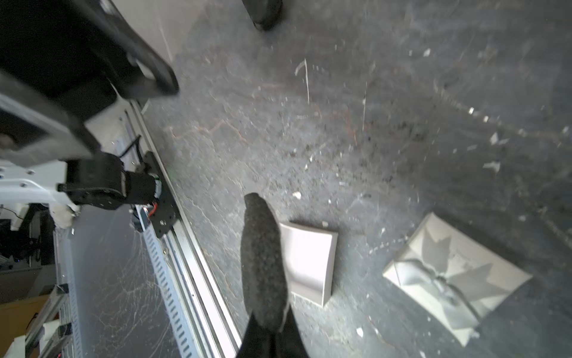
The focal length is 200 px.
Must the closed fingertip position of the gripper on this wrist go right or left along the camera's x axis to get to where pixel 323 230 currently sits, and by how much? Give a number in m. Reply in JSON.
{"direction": "right", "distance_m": 0.056}

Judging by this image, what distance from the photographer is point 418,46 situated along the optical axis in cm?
23.7

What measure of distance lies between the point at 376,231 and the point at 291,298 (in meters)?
0.14

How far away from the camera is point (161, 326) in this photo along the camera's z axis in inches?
14.85

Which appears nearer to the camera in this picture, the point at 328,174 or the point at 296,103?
the point at 328,174

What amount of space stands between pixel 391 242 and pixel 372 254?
0.078 ft

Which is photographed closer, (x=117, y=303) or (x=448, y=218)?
(x=448, y=218)

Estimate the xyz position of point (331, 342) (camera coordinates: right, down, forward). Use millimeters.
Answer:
(65, 177, 234)

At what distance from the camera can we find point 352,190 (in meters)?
0.25

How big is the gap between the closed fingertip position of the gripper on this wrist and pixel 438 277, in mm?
169

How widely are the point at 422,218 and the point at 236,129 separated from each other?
300 mm

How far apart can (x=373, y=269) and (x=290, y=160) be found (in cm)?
16.7

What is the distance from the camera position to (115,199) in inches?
13.93

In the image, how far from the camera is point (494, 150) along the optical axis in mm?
191

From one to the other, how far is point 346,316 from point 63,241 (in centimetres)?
92.5

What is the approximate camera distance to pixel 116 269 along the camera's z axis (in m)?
0.49

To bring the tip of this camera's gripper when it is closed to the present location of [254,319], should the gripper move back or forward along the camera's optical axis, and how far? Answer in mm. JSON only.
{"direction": "back", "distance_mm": 21}

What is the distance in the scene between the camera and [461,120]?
0.677ft

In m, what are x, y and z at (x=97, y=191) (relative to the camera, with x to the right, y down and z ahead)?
(-0.290, 0.018, 0.326)

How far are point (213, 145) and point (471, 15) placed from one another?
38.6 centimetres

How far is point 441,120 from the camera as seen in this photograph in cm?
21.5

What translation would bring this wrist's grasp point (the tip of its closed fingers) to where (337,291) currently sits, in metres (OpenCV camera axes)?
(0.070, 0.074, 0.145)

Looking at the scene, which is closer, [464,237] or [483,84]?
[464,237]

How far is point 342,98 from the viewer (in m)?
0.27

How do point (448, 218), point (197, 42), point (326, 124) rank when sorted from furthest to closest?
1. point (197, 42)
2. point (326, 124)
3. point (448, 218)

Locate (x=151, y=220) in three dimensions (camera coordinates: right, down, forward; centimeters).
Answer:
(-26.6, 8.2, 43.1)

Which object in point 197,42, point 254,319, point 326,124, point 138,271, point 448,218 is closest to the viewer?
point 254,319
